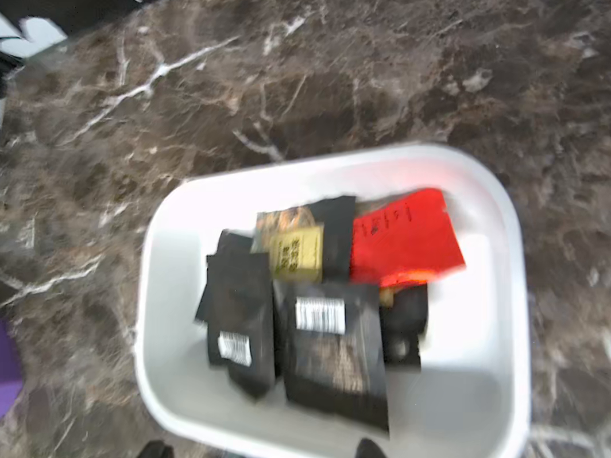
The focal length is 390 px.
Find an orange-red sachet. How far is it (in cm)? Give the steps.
Location: (404, 236)
Opposite edges: (351, 259), (452, 227)
Span in the image = √((452 - 351)² + (259 - 227)²) = 106 px
Physical span ≈ 6.1 cm
Distance from the camera = focal length · physical span / span in the image = 390 · 6.1 / 106 = 22.4 cm
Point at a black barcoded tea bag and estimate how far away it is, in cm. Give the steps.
Location: (327, 315)
Opposite edges: (325, 282), (335, 414)
Span in the image = √((335 - 325)² + (414 - 282)²) = 132 px
Physical span ≈ 8.0 cm
Distance from the camera = focal length · physical span / span in the image = 390 · 8.0 / 132 = 23.6 cm
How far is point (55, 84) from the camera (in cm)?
53.1
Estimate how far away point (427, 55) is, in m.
0.27
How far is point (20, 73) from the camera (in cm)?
58.9
